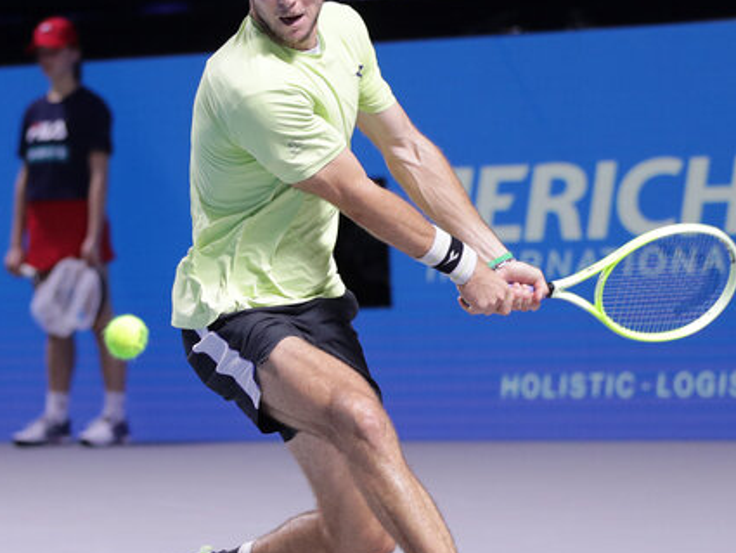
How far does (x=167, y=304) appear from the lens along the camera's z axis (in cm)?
2005

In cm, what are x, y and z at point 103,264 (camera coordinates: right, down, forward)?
(-127, -6, 1976)

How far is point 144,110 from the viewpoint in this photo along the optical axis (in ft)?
66.1

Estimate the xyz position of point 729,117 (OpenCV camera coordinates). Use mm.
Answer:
(1605, -706, 18377)

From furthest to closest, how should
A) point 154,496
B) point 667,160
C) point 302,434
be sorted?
point 667,160
point 154,496
point 302,434

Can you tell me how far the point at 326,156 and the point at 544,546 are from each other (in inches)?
167

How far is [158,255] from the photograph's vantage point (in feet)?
65.9

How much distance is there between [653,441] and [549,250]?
0.99 meters

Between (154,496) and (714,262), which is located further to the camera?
(154,496)

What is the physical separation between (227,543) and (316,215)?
4.04m

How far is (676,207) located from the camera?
18.4 m

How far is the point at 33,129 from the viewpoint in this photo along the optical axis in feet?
64.8

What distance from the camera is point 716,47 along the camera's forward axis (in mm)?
18442

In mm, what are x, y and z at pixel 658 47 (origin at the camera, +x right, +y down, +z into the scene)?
(1307, -1027, 18608)

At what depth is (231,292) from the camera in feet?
29.7

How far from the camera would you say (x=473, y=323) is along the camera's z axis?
18999 millimetres

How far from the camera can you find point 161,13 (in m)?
20.4

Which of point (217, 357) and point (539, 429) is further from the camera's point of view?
point (539, 429)

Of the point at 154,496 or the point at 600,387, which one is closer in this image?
the point at 154,496

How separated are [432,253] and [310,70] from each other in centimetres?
57

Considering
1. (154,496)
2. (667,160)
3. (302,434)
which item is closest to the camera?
(302,434)

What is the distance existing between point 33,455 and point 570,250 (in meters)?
2.73

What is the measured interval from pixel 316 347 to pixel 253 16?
74cm
